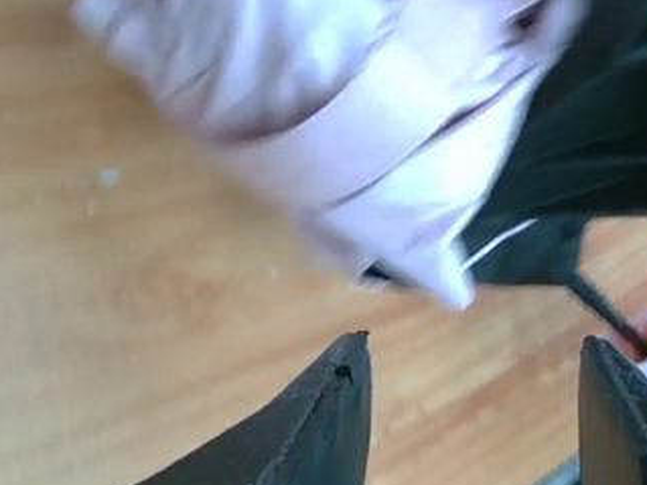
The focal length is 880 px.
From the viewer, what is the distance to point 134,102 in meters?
0.338

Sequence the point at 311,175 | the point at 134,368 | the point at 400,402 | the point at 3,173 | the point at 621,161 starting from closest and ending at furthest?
1. the point at 311,175
2. the point at 621,161
3. the point at 3,173
4. the point at 134,368
5. the point at 400,402

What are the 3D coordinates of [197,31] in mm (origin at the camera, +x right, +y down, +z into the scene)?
(-29, -51, 221)

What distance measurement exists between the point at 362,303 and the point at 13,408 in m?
0.156

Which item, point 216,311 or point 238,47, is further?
point 216,311

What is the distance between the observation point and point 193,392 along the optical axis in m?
0.345

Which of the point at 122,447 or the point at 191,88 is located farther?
the point at 122,447

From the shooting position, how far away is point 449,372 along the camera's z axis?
1.438 feet

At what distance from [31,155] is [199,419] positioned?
113 millimetres

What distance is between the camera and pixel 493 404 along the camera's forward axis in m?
0.459

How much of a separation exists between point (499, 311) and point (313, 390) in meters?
0.365

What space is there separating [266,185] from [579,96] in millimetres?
91

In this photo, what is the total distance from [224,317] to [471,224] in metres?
0.125

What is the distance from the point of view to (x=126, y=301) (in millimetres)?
331

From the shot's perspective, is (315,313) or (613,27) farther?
(315,313)

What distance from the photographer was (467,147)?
0.781ft

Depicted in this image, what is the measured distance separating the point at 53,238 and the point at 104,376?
5.1cm

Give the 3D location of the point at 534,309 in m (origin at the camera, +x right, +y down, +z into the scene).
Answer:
(0.121, 0.038, 0.489)

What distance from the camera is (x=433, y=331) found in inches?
17.05

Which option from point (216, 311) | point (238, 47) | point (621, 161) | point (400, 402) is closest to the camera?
point (238, 47)

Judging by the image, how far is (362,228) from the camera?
0.839 feet

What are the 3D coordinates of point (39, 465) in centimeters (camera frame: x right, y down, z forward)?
(-9.1, 7.3, 30.7)

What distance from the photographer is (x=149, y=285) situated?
13.26 inches
